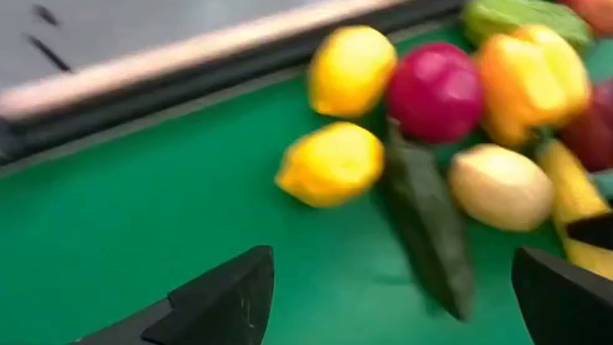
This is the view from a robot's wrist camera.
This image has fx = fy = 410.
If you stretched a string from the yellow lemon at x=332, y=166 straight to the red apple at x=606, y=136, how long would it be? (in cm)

21.8 centimeters.

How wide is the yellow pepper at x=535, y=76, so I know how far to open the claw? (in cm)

7.3 centimeters.

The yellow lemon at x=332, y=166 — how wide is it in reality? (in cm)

4.8 centimeters.

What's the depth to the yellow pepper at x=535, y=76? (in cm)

27.5 centimeters.

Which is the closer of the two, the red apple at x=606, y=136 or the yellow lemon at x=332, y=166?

The yellow lemon.

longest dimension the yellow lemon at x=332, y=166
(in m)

0.070 meters.

